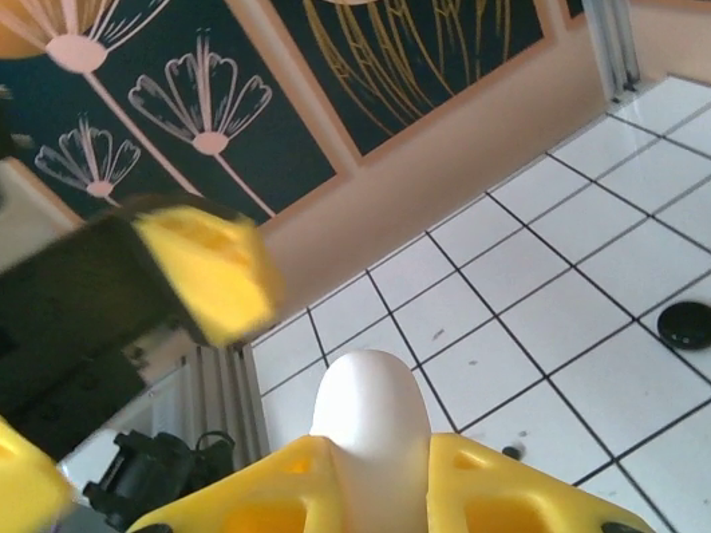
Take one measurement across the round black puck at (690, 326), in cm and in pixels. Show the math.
Real span ≈ 4.5 cm
Opposite edges: (690, 300), (690, 350)
Span in the image = 350 - 300 = 50 px
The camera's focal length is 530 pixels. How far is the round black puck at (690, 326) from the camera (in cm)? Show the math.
Depth = focal length * real span / span in the image = 530 * 4.5 / 50 = 47.7 cm
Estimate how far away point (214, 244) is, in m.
0.18
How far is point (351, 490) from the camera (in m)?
0.08
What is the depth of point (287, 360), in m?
0.70
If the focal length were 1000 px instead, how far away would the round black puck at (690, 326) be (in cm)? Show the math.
Depth = focal length * real span / span in the image = 1000 * 4.5 / 50 = 90.0 cm
